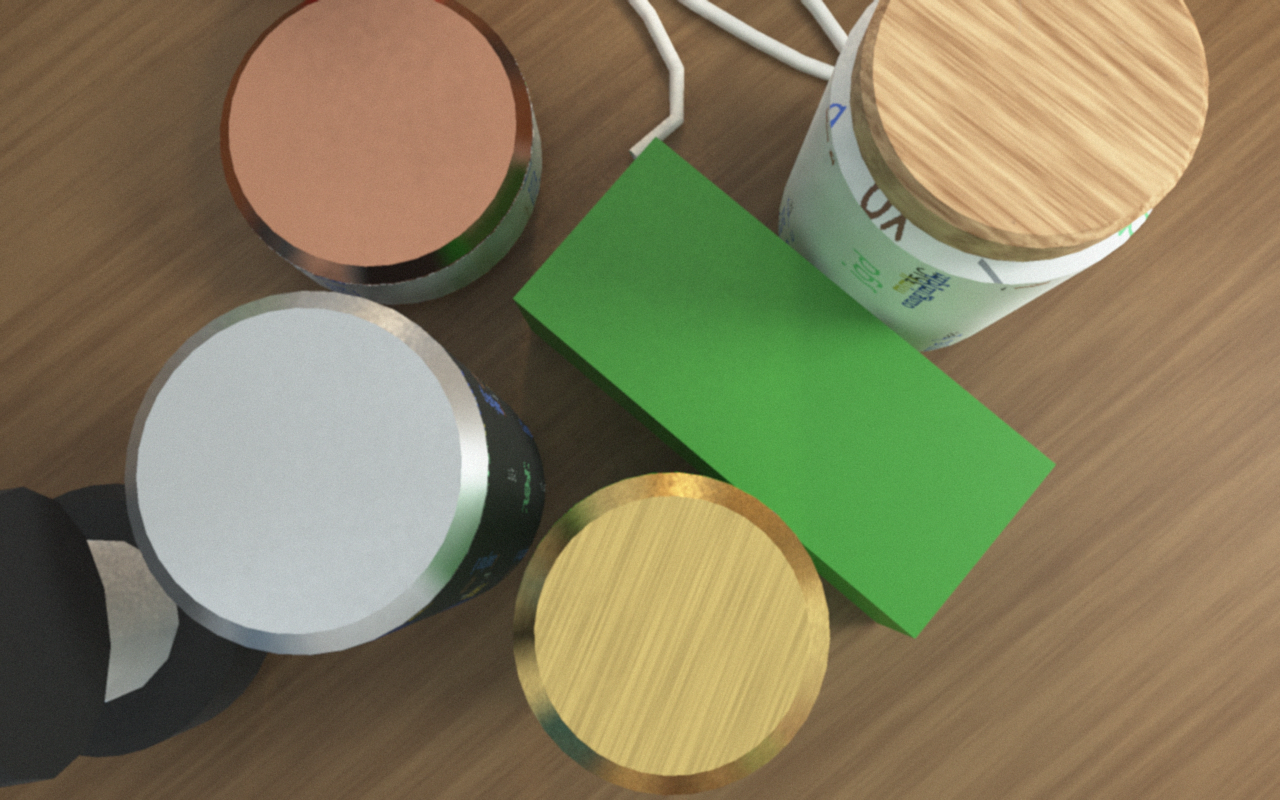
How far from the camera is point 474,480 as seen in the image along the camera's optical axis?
195 mm

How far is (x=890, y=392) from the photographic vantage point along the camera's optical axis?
0.895ft

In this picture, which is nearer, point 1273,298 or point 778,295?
point 778,295

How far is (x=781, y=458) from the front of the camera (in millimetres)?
271

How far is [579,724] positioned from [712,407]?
11.2 centimetres

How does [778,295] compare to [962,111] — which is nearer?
[962,111]

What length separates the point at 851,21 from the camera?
33.1 centimetres

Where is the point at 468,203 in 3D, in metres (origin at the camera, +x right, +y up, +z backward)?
(-0.045, 0.052, -0.288)

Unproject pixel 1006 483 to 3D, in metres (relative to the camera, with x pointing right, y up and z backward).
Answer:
(0.091, -0.021, -0.270)

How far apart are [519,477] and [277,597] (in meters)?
0.068

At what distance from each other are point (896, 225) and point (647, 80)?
13.1 cm

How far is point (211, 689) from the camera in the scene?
0.909 feet

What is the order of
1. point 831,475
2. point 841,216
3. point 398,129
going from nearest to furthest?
point 841,216, point 831,475, point 398,129

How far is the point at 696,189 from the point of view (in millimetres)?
279

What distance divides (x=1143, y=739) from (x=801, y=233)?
17.2cm

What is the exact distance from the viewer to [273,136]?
0.954 feet

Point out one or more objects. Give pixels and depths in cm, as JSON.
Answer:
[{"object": "can", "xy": [671, 634], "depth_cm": 17.8}]

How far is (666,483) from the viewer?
0.601 feet
